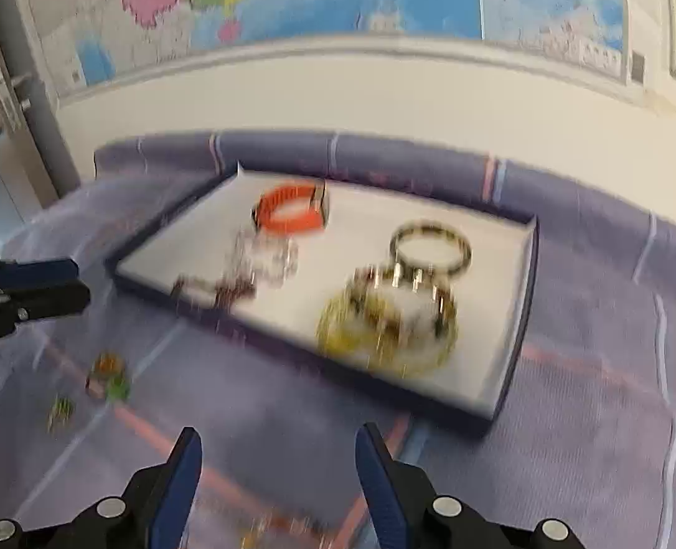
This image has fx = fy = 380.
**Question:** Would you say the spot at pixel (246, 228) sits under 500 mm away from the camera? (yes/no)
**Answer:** Yes

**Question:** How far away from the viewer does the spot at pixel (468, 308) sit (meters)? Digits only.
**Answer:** 0.241

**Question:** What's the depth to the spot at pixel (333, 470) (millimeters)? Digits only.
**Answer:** 164

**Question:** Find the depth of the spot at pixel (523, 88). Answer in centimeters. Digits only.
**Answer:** 28.8

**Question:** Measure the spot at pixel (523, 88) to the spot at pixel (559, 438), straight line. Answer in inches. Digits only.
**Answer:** 11.2

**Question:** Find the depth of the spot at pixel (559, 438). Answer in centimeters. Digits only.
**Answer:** 16.5

